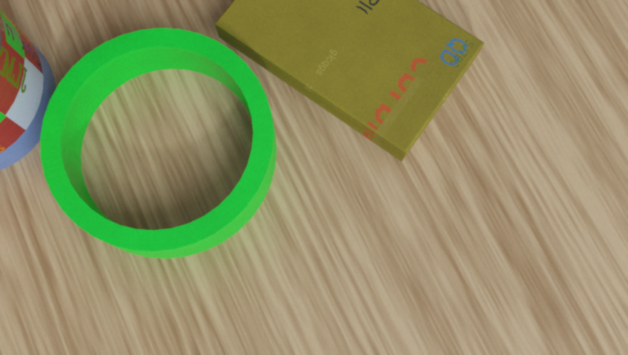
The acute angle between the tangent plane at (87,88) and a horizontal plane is 90 degrees.
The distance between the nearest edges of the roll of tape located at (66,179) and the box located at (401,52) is 0.8 centimeters.
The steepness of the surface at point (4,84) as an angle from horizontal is 90 degrees.
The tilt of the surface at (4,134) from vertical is 0 degrees.
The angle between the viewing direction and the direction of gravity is 13 degrees.
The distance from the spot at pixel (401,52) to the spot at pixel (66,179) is 14.5 centimeters.
